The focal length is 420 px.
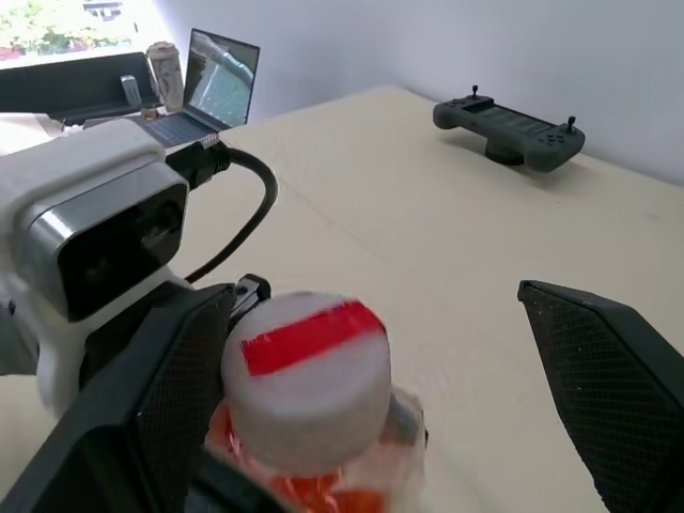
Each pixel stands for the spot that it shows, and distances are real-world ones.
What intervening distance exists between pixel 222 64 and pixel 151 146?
0.994m

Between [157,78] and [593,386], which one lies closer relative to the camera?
[593,386]

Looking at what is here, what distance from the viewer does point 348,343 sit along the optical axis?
0.341 ft

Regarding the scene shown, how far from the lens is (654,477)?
0.061m

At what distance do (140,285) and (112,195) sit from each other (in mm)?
39

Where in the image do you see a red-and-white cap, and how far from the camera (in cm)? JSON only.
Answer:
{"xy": [311, 374], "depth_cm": 9.8}

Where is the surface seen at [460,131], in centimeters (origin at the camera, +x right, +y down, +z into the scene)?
(19.7, -19.9, 67.6)

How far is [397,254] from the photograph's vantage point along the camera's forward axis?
43.4 centimetres

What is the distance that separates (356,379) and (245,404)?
1.02 inches

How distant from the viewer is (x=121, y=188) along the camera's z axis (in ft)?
0.383

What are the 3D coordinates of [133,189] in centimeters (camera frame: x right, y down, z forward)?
(-5.7, -1.9, 11.8)

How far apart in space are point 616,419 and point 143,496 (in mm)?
75

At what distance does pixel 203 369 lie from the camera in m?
0.080

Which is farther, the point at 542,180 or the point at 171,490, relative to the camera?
the point at 542,180

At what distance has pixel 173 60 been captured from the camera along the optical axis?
1.014 metres

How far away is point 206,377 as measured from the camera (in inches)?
3.21

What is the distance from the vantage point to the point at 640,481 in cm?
6.3

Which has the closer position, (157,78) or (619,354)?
(619,354)
